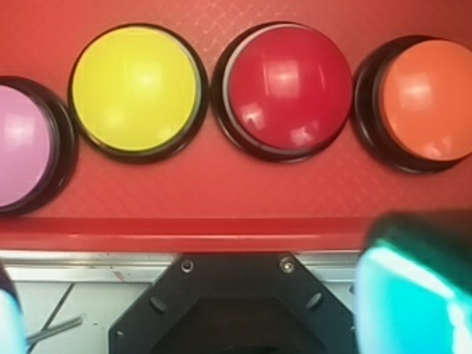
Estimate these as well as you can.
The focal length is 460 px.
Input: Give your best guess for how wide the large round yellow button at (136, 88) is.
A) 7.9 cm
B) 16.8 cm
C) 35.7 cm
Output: A
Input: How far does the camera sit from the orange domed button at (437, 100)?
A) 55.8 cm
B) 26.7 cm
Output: B
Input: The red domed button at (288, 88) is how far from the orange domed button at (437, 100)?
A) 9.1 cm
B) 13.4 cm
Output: A
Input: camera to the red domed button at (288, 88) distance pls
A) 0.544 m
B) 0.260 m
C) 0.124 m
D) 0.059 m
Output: B
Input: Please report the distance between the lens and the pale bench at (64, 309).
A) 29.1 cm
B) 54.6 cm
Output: A
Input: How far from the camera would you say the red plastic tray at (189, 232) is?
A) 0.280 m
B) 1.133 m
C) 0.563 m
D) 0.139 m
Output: A
